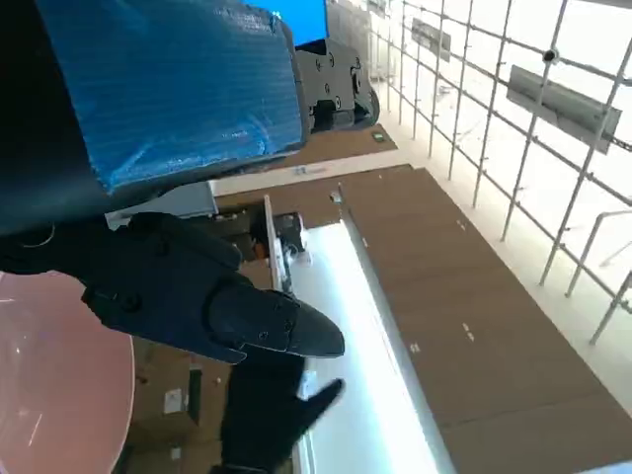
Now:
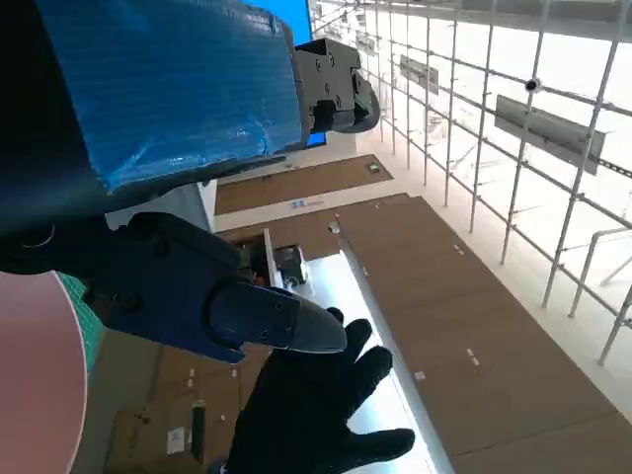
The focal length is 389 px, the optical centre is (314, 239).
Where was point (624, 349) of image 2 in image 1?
[620, 331]
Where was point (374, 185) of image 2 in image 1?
[378, 154]
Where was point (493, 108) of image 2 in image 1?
[506, 79]
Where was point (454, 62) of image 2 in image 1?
[469, 28]
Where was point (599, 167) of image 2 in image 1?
[612, 146]
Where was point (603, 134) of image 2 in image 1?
[620, 112]
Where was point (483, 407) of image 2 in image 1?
[475, 381]
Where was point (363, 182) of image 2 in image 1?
[367, 151]
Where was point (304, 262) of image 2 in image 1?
[304, 230]
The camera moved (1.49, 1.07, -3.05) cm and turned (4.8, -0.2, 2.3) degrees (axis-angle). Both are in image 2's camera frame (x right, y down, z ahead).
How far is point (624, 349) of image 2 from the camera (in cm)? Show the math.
In image 1: (620, 331)
Lens distortion: small
Without the rotation = (620, 331) rotated by (-4.8, 0.2, -2.3) degrees = (633, 354)
Disparity in x = 633 - 624 = 9 px, too small to triangulate
Depth by eye ≈ 231.9 cm
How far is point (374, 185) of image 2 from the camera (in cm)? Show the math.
In image 1: (378, 154)
Lens distortion: small
Without the rotation = (378, 154) rotated by (-4.8, 0.2, -2.3) degrees = (376, 185)
Disparity in x = 376 - 374 = 2 px, too small to triangulate
Depth by eye ≈ 422.9 cm
